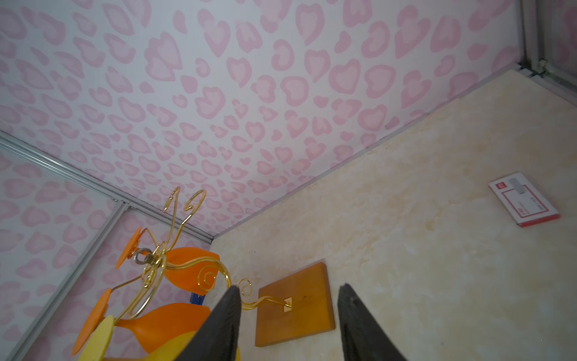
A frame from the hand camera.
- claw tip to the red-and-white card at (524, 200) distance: 389 mm
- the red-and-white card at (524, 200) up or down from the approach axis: down
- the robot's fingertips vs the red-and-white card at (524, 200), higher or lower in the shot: lower
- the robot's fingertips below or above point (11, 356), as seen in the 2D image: above
